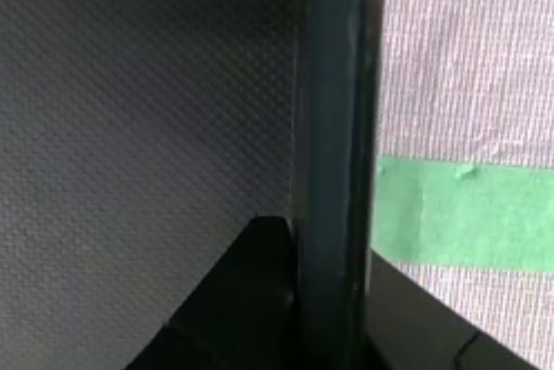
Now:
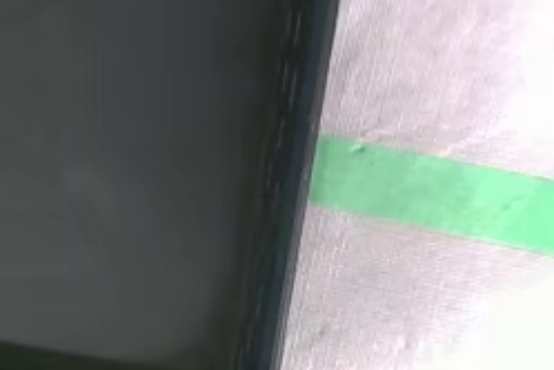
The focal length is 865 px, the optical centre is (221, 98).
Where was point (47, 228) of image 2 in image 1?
[17, 335]
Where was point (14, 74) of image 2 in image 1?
out of view
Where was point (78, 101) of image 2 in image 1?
[29, 152]
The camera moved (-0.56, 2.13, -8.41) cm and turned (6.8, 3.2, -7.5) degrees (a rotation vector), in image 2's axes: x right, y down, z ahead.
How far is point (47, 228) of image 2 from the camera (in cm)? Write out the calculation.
Match in image 1: (17, 335)
Lens distortion: small
Without the rotation = (17, 335) rotated by (-6.8, -3.2, 7.5) degrees = (-82, 420)
Shift in y = 420 - 228 = 192 px
Pixels from centre = 420 - 98 = 322 px
Depth = (focal length · move down - pixels from centre · move ahead) / shift = (865 · 2.13 - 322 · (-8.41)) / 192 = (1842.45 - (-2708.02)) / 192 = 4550.47 / 192 = 23.7 cm
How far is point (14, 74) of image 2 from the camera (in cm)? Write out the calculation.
Match in image 1: out of view, so can't triangulate
Depth by eye ≈ 23.0 cm
